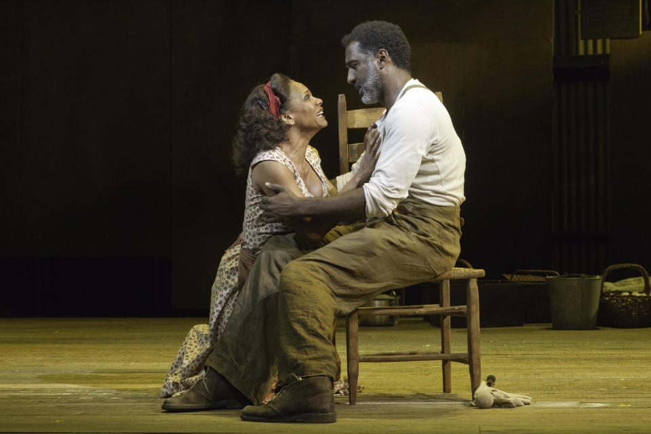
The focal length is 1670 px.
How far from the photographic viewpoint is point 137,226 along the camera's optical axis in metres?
13.7

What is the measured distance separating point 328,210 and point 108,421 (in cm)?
100

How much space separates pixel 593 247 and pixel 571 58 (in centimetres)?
160

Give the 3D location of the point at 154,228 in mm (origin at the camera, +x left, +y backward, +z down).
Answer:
(1399, -13672, 91)

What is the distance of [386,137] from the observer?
5.71m

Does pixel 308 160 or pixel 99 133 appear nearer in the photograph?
pixel 308 160

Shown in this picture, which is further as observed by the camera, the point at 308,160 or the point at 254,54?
the point at 254,54

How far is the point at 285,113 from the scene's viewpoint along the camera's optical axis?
6.53 m

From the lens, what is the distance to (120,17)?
44.5 ft

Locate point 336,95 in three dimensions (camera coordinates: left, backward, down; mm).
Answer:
(-86, -12859, -931)

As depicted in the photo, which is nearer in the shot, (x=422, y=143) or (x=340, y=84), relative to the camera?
(x=422, y=143)

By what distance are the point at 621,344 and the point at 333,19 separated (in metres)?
4.50

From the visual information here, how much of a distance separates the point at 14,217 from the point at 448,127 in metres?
8.42

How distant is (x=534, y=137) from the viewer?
13.0m

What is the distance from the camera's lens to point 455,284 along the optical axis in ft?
37.7

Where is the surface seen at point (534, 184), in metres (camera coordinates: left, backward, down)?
(-1.63, -13.07, -0.26)

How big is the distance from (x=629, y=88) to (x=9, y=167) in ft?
17.1

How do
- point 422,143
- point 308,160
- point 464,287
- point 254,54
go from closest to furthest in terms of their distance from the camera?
point 422,143, point 308,160, point 464,287, point 254,54

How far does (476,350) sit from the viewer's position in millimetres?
6016

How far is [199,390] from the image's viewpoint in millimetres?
5781

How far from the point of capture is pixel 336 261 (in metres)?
5.54

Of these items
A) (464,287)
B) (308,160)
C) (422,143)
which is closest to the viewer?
(422,143)

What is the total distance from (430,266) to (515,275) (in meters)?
6.27
